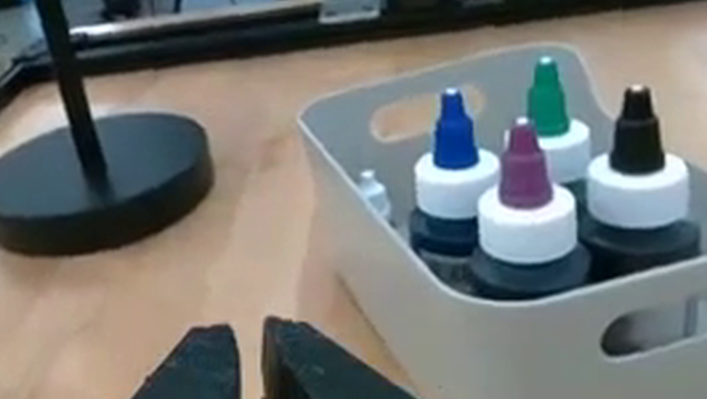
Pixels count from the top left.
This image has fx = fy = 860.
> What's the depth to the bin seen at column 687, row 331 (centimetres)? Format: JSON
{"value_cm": 29}
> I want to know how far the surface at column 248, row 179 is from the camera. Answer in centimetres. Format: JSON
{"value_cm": 54}
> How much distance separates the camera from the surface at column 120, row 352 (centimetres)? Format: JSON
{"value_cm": 39}
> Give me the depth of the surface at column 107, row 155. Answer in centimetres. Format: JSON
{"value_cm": 53}
